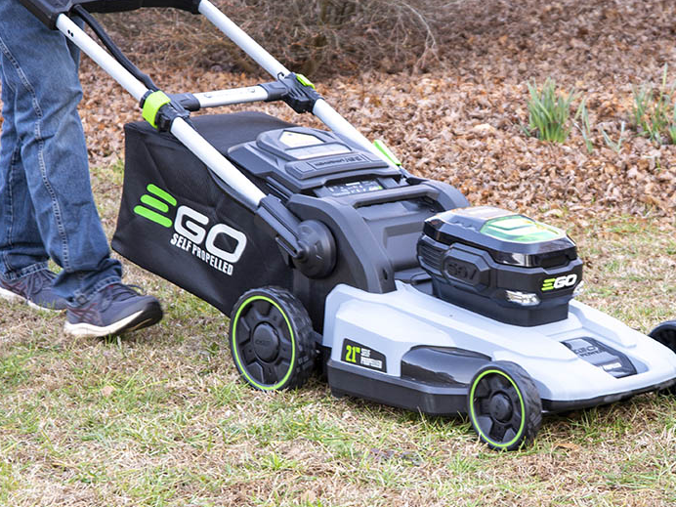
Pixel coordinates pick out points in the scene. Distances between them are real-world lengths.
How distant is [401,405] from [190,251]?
905 millimetres

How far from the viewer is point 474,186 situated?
5.54 m

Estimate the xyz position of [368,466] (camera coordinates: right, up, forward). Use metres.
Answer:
(0.07, -0.51, 2.86)

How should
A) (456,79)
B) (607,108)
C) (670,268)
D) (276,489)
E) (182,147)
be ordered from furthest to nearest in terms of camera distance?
(456,79) > (607,108) > (670,268) > (182,147) > (276,489)

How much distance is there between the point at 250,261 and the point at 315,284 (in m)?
0.25

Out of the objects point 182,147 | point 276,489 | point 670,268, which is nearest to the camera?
point 276,489

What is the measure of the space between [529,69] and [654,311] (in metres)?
3.95

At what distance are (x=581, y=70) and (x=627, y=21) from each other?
1.68 m

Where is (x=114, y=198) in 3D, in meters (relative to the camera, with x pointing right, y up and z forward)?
(-1.03, 0.25, 5.59)

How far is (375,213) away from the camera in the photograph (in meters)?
3.26

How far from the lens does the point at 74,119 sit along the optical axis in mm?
3726

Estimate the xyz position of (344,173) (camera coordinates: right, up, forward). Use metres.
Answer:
(0.02, 0.23, 3.38)

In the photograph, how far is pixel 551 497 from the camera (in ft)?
8.79

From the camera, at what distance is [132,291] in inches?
150

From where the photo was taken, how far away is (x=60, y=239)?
377 cm

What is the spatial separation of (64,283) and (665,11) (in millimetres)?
6763

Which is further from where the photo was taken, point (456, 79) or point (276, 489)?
point (456, 79)

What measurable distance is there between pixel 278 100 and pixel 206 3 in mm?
425

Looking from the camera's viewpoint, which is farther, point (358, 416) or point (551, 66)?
point (551, 66)

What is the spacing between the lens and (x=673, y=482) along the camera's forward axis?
275cm

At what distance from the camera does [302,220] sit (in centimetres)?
325

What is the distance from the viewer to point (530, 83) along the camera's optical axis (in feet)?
21.9

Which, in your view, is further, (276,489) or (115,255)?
(115,255)
